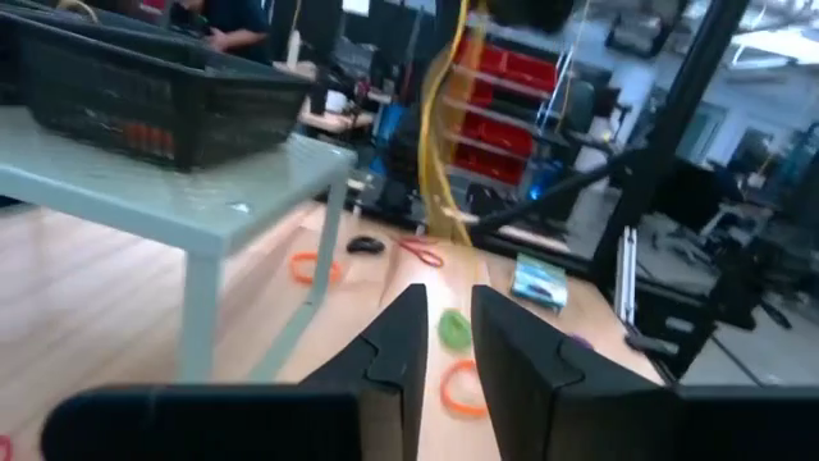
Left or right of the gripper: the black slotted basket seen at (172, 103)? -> Left.
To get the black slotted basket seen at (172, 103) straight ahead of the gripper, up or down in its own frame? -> Up.
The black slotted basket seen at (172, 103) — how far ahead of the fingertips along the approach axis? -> 0.111 m.
